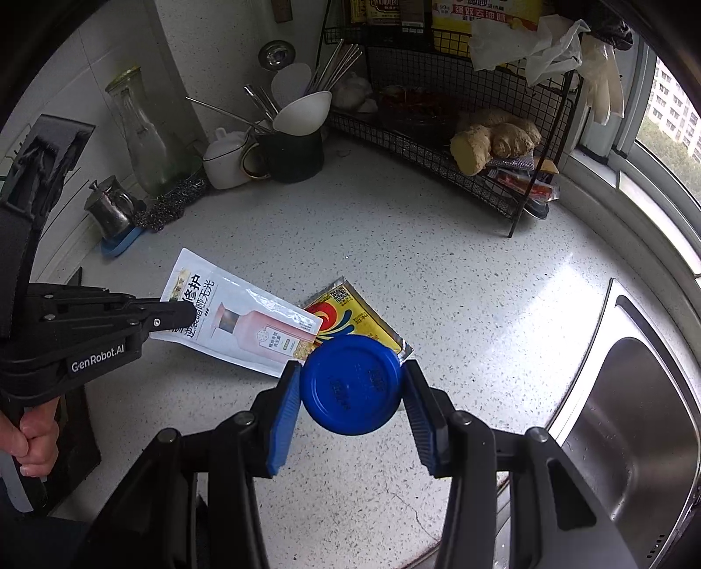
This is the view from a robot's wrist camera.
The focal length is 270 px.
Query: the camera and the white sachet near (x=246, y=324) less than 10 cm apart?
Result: no
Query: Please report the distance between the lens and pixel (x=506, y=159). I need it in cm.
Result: 24
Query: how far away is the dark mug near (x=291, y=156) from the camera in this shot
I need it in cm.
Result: 31
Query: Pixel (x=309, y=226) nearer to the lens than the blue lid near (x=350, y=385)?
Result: no
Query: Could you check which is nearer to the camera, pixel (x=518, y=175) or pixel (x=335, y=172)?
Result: pixel (x=518, y=175)
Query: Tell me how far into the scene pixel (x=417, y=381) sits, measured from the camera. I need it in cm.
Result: 9
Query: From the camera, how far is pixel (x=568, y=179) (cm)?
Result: 26
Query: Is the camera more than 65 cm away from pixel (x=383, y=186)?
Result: no
